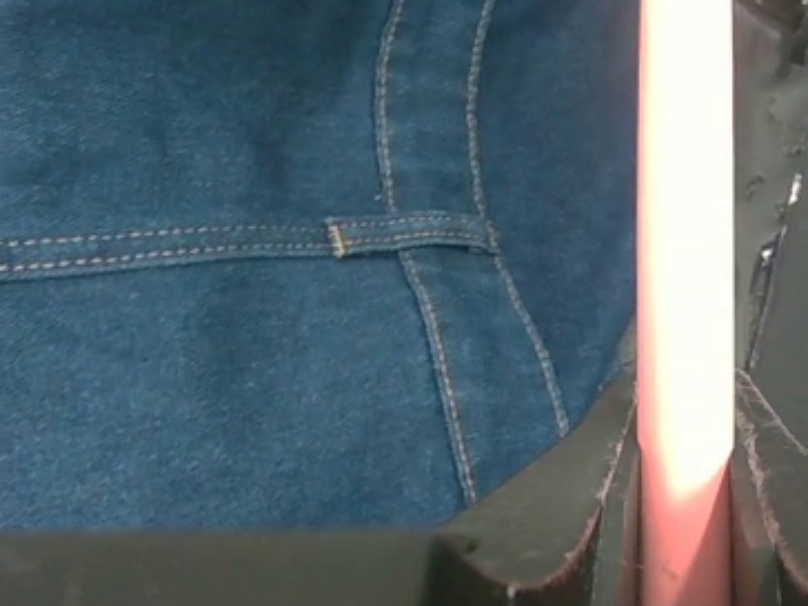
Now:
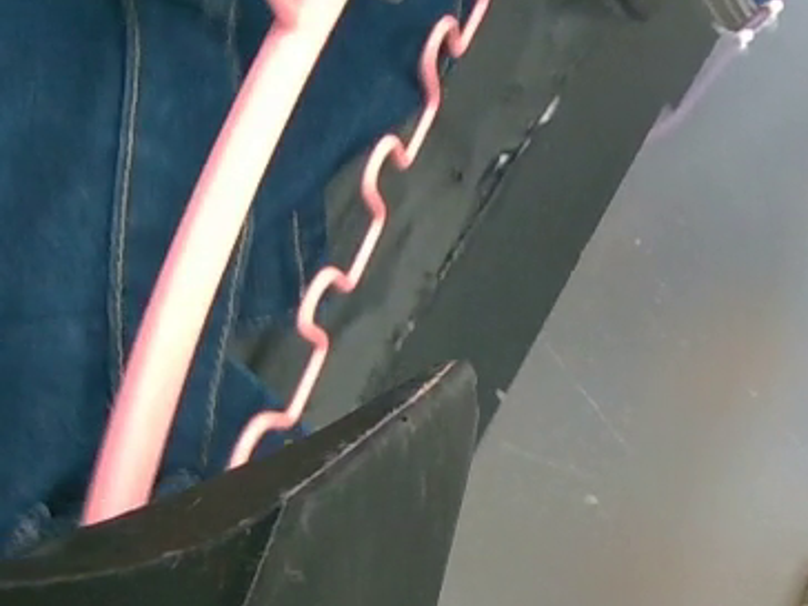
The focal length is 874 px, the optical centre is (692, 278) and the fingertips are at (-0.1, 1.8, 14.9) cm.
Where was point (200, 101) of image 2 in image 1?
[491, 328]
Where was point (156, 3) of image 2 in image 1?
[433, 261]
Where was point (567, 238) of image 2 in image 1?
out of view
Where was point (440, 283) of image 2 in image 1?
[747, 396]
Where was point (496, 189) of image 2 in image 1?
[769, 286]
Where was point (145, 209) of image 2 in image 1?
[478, 445]
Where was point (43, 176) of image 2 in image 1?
[396, 453]
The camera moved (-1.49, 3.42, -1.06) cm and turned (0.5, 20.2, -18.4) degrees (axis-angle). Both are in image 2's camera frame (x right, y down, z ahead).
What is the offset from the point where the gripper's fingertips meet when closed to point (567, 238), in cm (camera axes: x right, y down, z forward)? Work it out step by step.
Same point in image 1: out of view, so can't triangulate
Estimated depth ≈ 40.5 cm
Right of the camera = (x − centre x) × depth ÷ focal length = (567 − 692) × 40.5 ÷ 874 = -5.8 cm
Down from the camera = (y − centre y) × depth ÷ focal length = (238 − 278) × 40.5 ÷ 874 = -1.9 cm
Offset = (right, down, depth) − fingertips = (-5.8, -1.9, 40.5) − (-0.1, 1.8, 14.9) = (-5.7, -3.7, 25.6) cm
If I closed now, would that point be between the fingertips? no
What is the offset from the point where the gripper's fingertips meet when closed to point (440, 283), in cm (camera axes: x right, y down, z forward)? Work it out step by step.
Same point in image 1: (747, 396)
Lens distortion: small
Without the rotation = (747, 396) rotated by (-0.5, -20.2, 18.4) degrees = (392, 370)
Disparity in y = 370 − 283 = 87 px
Pixels from centre = 370 − 278 = 92 px
Depth = (focal length × move down − pixels from centre × move ahead) ÷ disparity = (874 × 3.42 − 92 × (-1.06)) ÷ 87 = (2989.08 − (-97.52)) ÷ 87 = 3086.6 ÷ 87 = 35.5 cm
Right of the camera = (x − centre x) × depth ÷ focal length = (440 − 692) × 35.5 ÷ 874 = -10.2 cm
Down from the camera = (y − centre y) × depth ÷ focal length = (283 − 278) × 35.5 ÷ 874 = 0.2 cm
Offset = (right, down, depth) − fingertips = (-10.2, 0.2, 35.5) − (-0.1, 1.8, 14.9) = (-10.1, -1.6, 20.6) cm
If I closed now, would that point be between the fingertips? no
